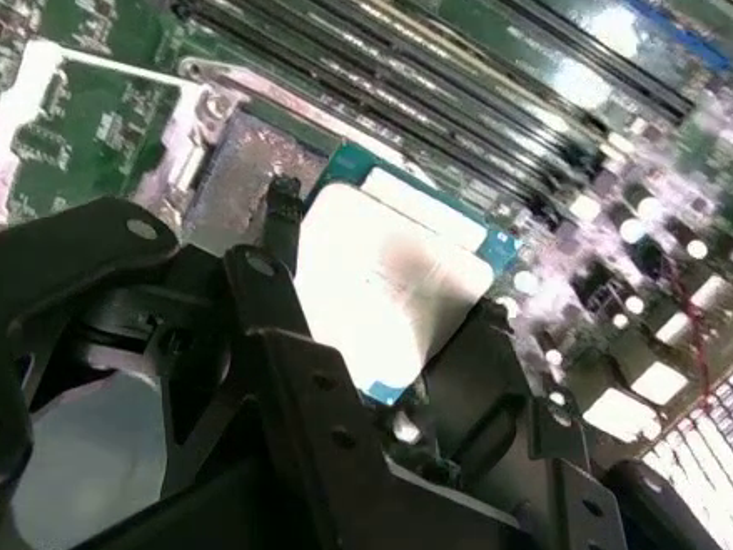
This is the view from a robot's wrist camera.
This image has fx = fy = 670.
> Please determine whether the point at (x=650, y=136) is closer to the camera than the point at (x=418, y=351). Yes or no?
No
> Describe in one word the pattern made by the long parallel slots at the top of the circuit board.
Stripes
> Which lies at a shorter distance from the camera: the cpu at pixel (x=389, y=283) or the point at (x=69, y=124)?
The cpu at pixel (x=389, y=283)
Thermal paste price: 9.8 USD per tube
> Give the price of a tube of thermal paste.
A tube of thermal paste costs 9.8 USD.
> What's the z-distance of the socket at pixel (x=232, y=174) from the camera?
0.233 m
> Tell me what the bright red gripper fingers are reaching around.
The gripper fingers are black, not red, and they are around a computer chip with a shiny metal top.
> How far away does the point at (x=331, y=515) sit from the point where this was shot?
0.064 m
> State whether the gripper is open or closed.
The gripper is partly open, with its fingers apart on either side of the chip.
